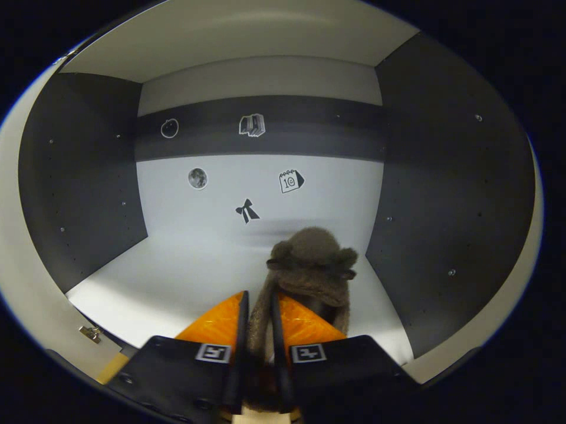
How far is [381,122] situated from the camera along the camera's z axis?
0.26 metres

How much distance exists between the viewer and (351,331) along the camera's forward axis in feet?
0.57

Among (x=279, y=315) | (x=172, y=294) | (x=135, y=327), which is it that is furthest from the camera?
(x=172, y=294)

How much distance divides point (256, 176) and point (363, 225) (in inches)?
8.67

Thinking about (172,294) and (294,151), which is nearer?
(172,294)

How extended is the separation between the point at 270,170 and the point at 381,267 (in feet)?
0.86

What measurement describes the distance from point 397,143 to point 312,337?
0.959 feet

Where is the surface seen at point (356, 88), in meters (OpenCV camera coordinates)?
(0.137, -0.243, 0.243)

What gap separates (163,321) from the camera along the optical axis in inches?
6.30

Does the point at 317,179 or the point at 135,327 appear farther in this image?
the point at 317,179

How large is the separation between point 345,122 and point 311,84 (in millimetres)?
96

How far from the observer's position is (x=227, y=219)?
1.135 feet

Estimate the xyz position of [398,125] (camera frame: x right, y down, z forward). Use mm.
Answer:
(178, -146, 215)

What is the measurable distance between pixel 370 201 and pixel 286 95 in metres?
0.26

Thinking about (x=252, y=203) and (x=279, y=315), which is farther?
(x=252, y=203)

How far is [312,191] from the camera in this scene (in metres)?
0.32

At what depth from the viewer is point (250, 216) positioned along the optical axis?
0.34 m

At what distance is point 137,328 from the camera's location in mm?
133

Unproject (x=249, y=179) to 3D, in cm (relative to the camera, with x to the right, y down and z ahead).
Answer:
(-5.7, -6.3, 31.7)

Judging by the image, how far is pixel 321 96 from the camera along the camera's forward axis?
0.26 meters

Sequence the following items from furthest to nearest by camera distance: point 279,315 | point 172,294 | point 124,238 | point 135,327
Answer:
point 124,238, point 172,294, point 135,327, point 279,315

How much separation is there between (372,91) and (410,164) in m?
0.17

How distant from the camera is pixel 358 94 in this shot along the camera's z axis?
247 millimetres
